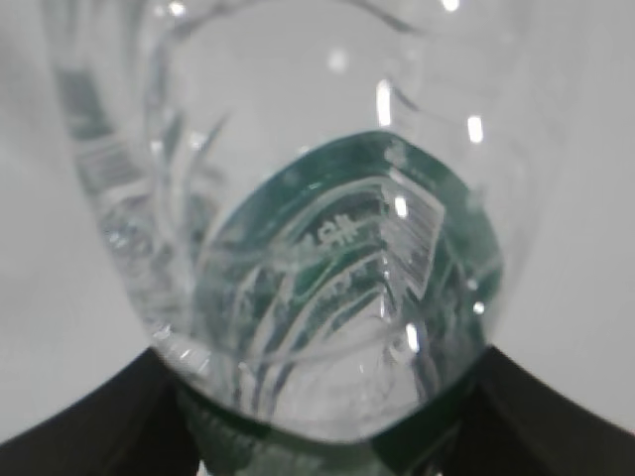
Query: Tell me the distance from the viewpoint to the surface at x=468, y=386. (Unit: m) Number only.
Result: 0.086
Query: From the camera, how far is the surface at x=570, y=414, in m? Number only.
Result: 0.074
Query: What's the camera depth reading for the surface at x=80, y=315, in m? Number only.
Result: 0.268
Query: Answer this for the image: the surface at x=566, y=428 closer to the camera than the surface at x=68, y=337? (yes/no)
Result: yes
